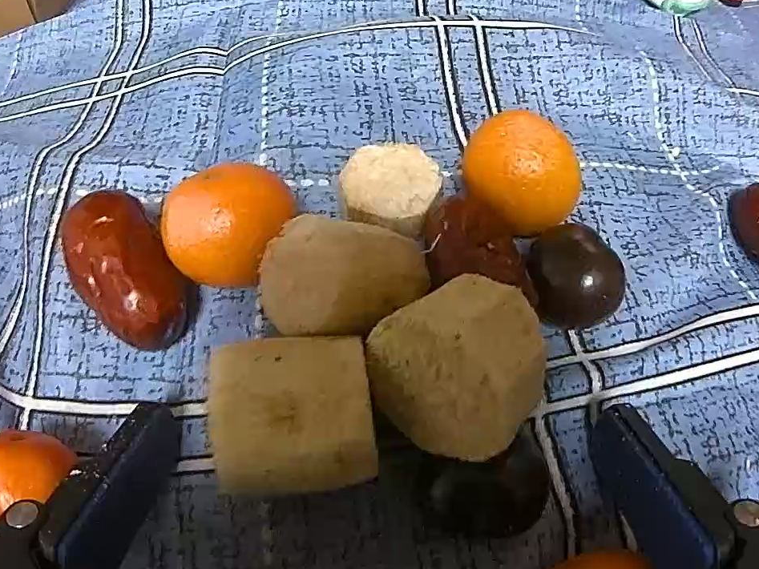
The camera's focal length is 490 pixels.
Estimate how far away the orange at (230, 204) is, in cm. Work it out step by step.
Actual span ≈ 3.3 cm
Endpoints: (190, 277), (254, 164)
Span in pixels = √((254 − 190)² + (277 − 164)²) = 130 px
Depth = focal length × actual span ÷ span in pixels = 490 × 3.3 ÷ 130 = 12.4 cm
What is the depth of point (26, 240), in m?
0.135
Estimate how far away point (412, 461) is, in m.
0.109
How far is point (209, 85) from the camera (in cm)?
18.3
